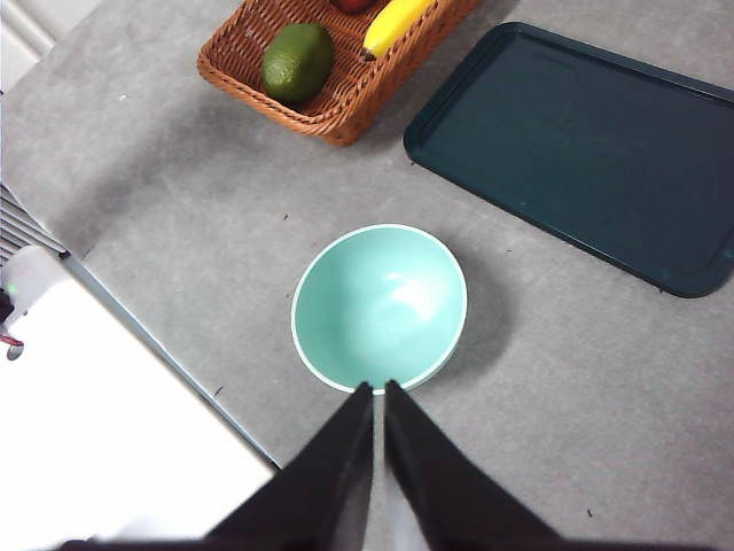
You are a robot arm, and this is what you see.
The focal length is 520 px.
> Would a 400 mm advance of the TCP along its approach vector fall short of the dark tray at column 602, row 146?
Nope.
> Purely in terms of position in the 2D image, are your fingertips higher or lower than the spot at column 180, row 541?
Higher.
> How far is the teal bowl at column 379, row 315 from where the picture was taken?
Roughly 392 mm.
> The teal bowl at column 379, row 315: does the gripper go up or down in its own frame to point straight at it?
Down.
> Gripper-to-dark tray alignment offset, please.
Right by 173 mm, then up by 19 mm.
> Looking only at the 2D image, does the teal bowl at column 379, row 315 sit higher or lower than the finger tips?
Higher.
